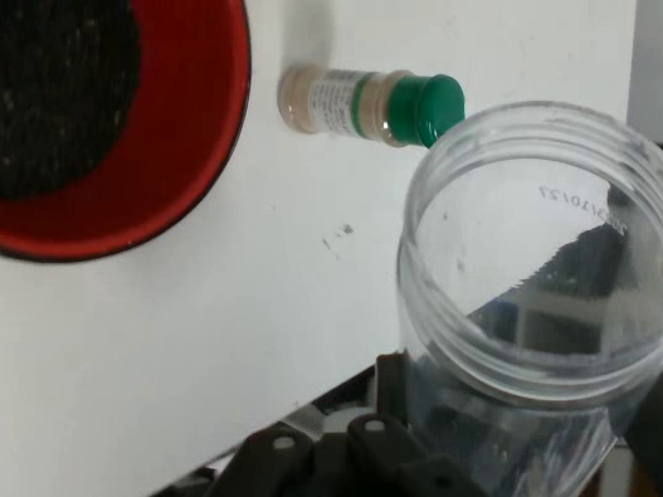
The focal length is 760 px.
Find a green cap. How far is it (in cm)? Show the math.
Location: (425, 106)
Edges: (388, 110), (463, 110)
Size in pixels = 463 - 388 = 75 px
True size ≈ 3.8 cm
Depth = focal length × true size / size in pixels = 760 × 3.8 / 75 = 38.5 cm
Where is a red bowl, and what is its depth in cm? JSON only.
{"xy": [171, 151], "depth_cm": 32.9}
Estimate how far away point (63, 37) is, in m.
0.28
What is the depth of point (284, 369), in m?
0.47
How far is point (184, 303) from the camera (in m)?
0.40
